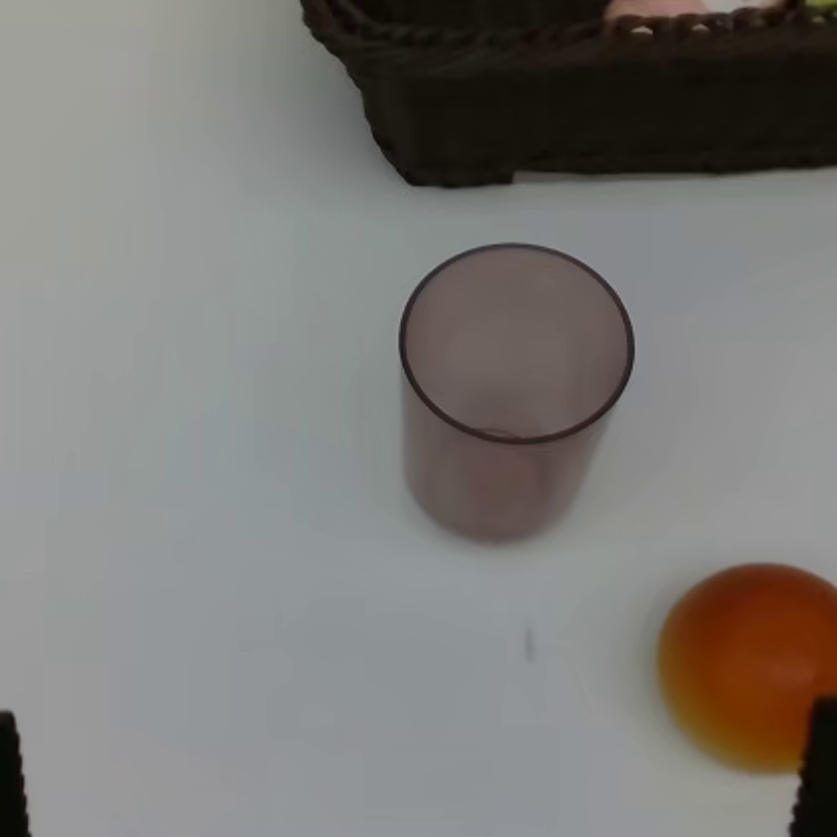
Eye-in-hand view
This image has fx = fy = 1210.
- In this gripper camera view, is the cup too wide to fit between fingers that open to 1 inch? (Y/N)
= Y
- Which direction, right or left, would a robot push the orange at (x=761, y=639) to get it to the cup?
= left
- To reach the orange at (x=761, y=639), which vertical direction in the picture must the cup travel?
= down
